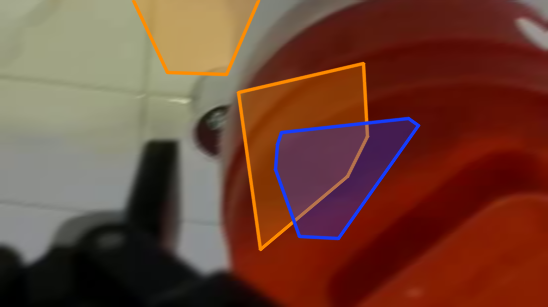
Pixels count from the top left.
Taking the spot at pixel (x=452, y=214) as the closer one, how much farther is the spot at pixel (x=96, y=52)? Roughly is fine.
About 26 centimeters further away.
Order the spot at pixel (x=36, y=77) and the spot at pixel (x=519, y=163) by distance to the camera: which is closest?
Should be the spot at pixel (x=519, y=163).
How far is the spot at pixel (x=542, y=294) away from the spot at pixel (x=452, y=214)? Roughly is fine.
approx 4 centimeters
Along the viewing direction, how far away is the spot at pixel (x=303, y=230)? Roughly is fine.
The depth is 21 centimeters.
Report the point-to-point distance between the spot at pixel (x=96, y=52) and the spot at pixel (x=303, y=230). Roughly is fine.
I'd say 29 centimeters.
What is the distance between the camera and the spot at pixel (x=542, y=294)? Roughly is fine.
Its depth is about 21 centimeters.
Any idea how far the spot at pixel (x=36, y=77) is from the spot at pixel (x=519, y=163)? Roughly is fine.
I get 36 centimeters.
